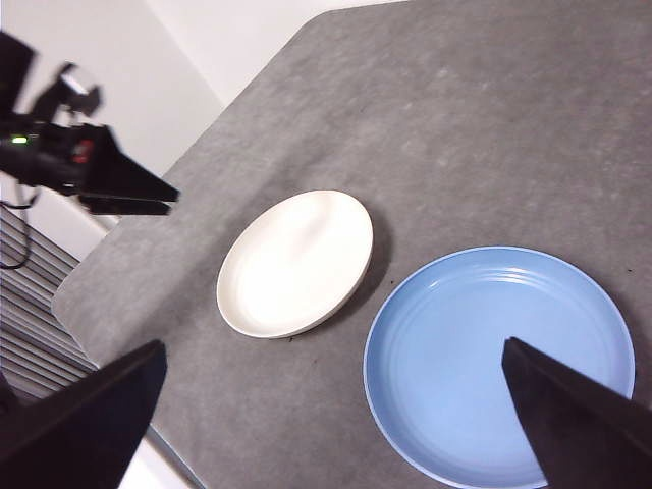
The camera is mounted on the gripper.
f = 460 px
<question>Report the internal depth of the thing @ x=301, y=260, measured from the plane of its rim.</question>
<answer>18 mm.</answer>
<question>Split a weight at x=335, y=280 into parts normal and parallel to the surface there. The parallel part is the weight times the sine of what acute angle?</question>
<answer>4°.</answer>
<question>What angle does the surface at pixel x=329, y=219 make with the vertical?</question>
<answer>70°.</answer>
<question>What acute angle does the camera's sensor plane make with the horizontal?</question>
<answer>47°.</answer>
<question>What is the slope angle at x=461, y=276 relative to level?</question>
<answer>32°.</answer>
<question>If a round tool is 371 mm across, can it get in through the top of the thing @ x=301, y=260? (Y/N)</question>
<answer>N.</answer>
